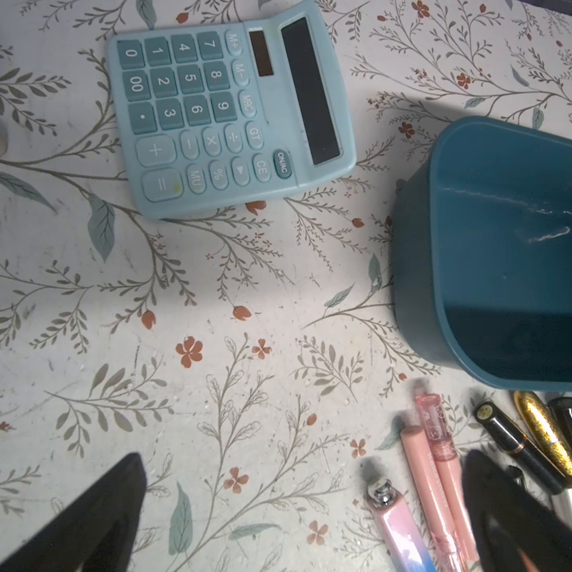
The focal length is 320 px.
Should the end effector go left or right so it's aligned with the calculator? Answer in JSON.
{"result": "left"}

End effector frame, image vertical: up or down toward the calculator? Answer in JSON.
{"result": "up"}

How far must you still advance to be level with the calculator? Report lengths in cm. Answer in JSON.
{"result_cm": 17.3}

